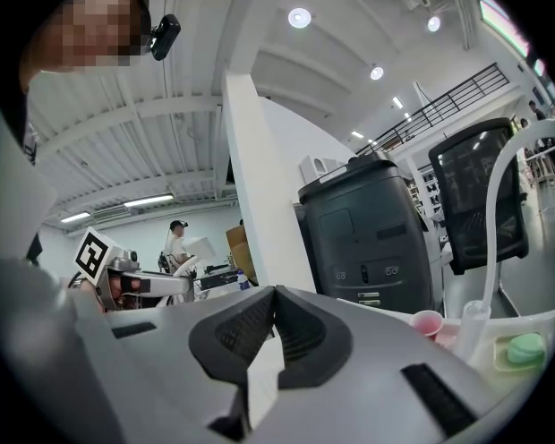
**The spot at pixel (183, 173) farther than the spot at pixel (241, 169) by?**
1.84m

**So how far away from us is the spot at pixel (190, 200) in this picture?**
3.72m

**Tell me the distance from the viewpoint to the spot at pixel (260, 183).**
0.67m

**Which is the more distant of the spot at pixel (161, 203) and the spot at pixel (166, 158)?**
The spot at pixel (161, 203)

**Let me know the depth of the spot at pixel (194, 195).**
3.56m

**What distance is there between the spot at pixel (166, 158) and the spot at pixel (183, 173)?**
0.59m

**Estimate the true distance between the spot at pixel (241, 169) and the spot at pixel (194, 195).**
3.69m

